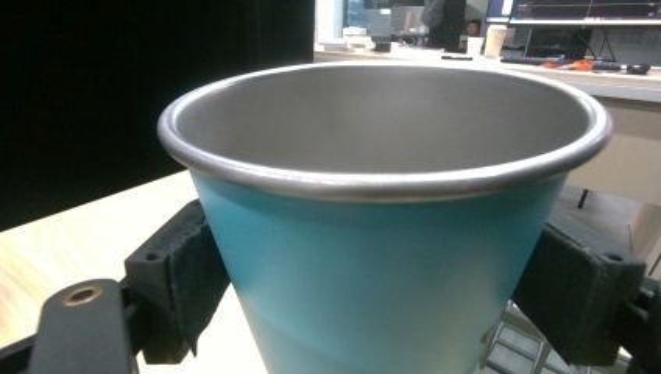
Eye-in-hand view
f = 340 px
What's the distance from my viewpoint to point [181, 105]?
0.076 meters

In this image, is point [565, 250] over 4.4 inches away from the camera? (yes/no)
no

